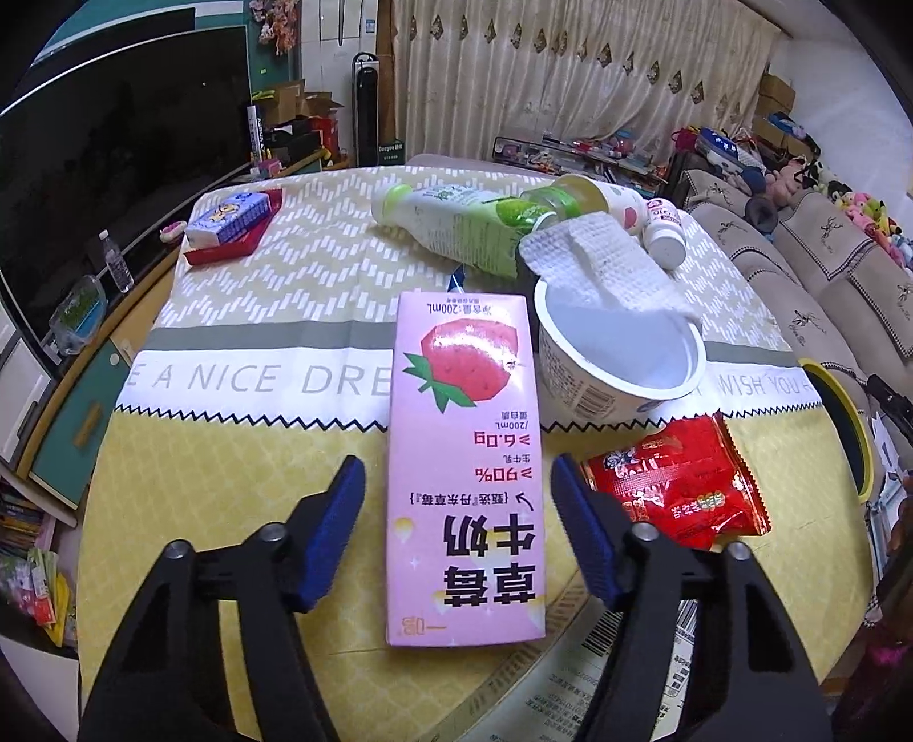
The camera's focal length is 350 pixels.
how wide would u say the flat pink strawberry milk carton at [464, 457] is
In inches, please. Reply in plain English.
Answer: The breadth of the flat pink strawberry milk carton at [464, 457] is about 1.8 inches.
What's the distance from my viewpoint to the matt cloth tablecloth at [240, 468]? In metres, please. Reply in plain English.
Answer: The matt cloth tablecloth at [240, 468] has a depth from the camera of 0.142 metres.
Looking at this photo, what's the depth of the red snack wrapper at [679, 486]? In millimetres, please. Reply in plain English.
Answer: In camera coordinates, the red snack wrapper at [679, 486] has a depth of 134 millimetres.
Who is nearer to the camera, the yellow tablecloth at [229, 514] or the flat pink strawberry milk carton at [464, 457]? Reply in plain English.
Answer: Looking at the yellow tablecloth at [229, 514] and the flat pink strawberry milk carton at [464, 457], what sits nearer the lens is the flat pink strawberry milk carton.
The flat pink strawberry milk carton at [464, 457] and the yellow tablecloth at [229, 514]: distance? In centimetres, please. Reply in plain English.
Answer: Going straight from the flat pink strawberry milk carton at [464, 457] to the yellow tablecloth at [229, 514] covers 11.5 centimetres.
